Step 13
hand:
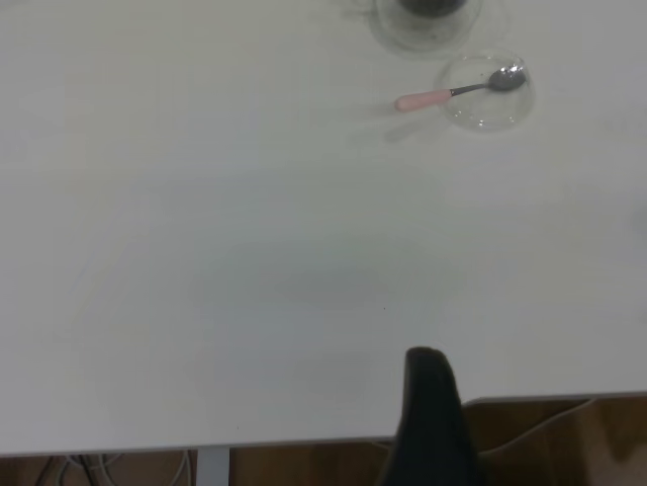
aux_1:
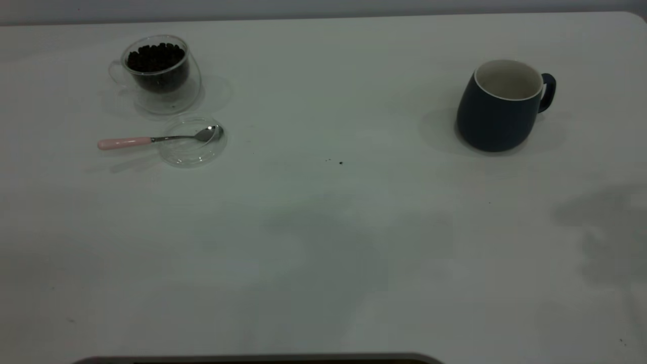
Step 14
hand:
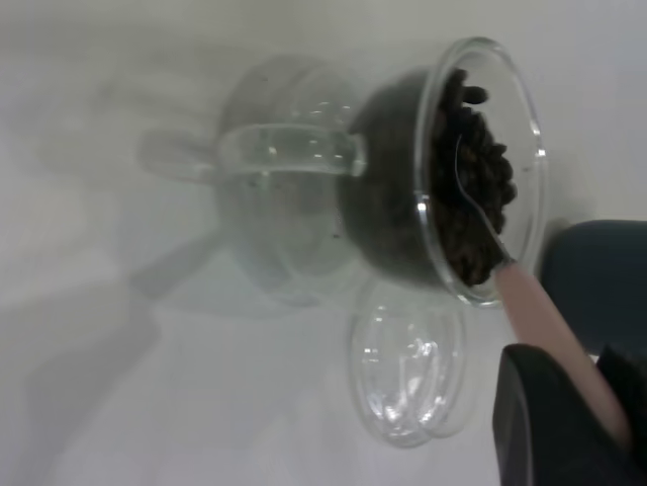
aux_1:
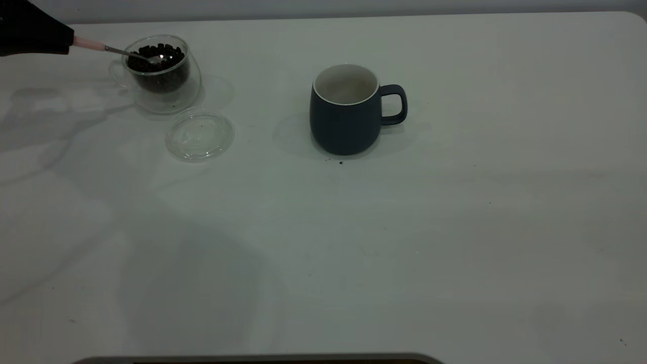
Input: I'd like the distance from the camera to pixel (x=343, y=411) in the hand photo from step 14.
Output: 0.279 m
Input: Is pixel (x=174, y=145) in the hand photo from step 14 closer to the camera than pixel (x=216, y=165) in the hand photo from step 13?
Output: yes
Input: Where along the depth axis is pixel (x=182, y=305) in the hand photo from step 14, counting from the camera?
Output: 0.216 m
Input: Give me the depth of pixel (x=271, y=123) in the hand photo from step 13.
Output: 0.567 m
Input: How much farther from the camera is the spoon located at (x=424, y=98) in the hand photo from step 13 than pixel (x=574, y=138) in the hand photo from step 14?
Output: 0.091 m
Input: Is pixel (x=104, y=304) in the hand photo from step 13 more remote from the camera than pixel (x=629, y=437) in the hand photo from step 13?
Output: no
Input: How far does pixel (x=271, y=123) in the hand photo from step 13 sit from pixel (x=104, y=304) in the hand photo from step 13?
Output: 0.215 m
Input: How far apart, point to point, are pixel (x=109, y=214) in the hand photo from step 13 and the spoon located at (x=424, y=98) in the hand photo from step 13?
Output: 0.300 m
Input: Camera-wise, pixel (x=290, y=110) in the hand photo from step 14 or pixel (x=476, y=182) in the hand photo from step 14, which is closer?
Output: pixel (x=476, y=182) in the hand photo from step 14
